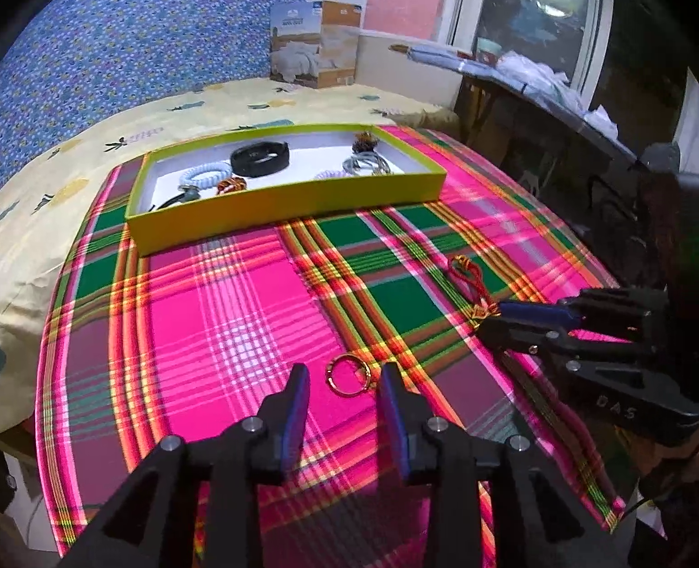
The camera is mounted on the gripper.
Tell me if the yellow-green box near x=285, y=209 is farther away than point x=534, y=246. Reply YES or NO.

NO.

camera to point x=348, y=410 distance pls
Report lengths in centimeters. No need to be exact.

~12 centimeters.

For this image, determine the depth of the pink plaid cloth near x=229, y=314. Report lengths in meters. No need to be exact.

~0.14 meters.

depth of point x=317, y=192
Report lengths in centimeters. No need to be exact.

~20 centimeters.

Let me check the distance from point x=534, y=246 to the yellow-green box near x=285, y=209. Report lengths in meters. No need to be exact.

~0.25 meters.

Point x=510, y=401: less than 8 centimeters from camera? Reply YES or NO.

NO.

